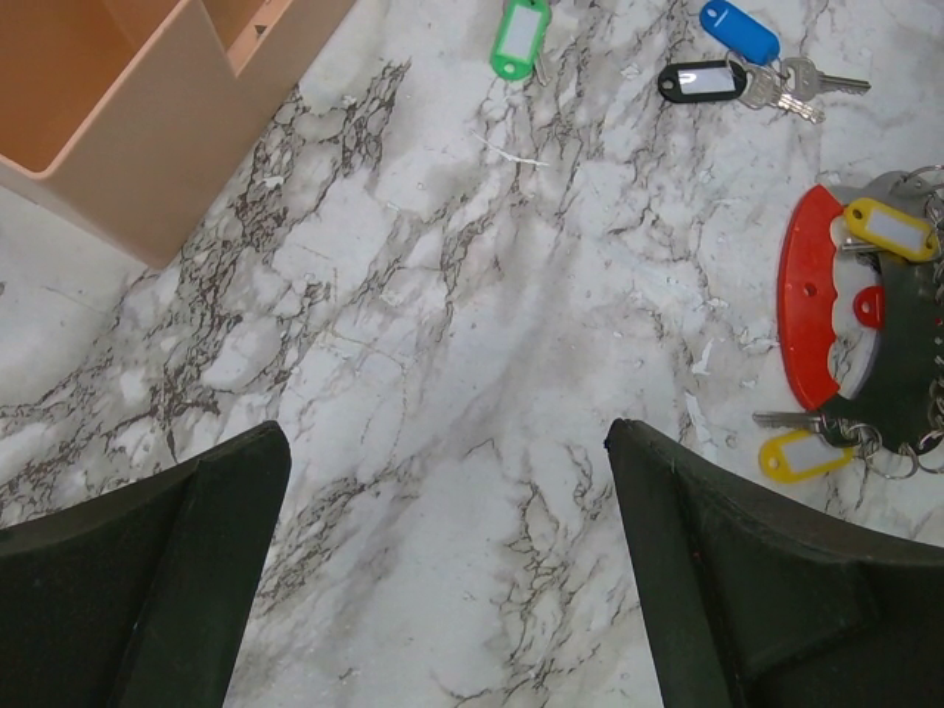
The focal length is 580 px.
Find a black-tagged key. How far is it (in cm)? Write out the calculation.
Pixel: (699, 81)
Edges: (658, 84), (746, 79)
Apparent size = √((746 - 658)² + (84 - 79)²) = 88 px
Actual size ≈ 4.8 cm
Distance = focal length · actual size / apparent size = 580 · 4.8 / 88 = 31.6 cm
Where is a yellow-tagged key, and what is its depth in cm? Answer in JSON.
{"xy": [879, 224], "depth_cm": 29.5}
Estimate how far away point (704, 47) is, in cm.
31.1
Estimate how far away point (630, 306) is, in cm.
28.2
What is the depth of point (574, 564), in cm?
25.9
